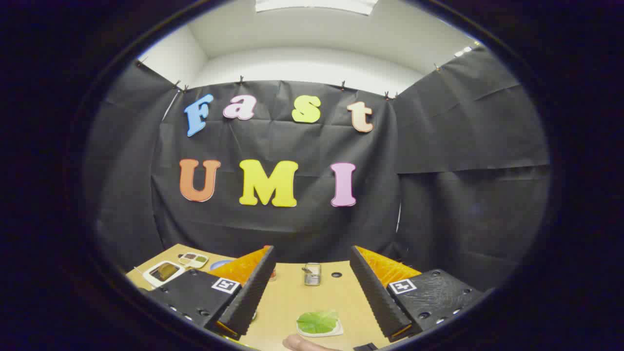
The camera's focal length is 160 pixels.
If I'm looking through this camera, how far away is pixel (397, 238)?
92.6 centimeters
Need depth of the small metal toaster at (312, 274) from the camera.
55.8 centimeters
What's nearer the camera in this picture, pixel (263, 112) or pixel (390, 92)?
pixel (263, 112)
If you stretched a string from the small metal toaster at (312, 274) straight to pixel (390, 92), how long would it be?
155.4 centimeters
